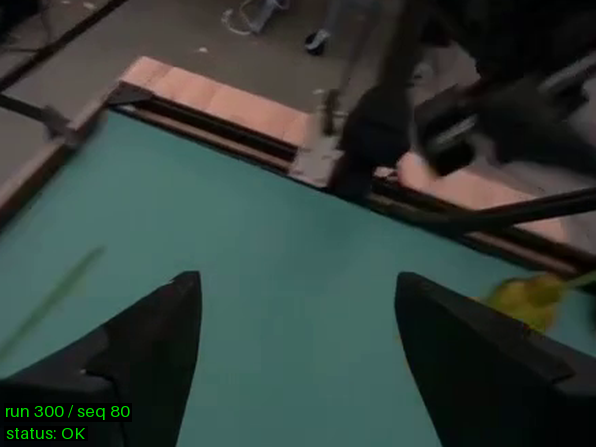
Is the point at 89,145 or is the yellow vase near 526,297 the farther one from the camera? the point at 89,145
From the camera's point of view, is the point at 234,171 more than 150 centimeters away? nope
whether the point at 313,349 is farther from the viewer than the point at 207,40 nope
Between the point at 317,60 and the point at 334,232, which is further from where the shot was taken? the point at 317,60
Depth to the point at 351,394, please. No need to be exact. 47 centimeters
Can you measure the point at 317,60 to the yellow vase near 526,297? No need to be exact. 233 centimeters
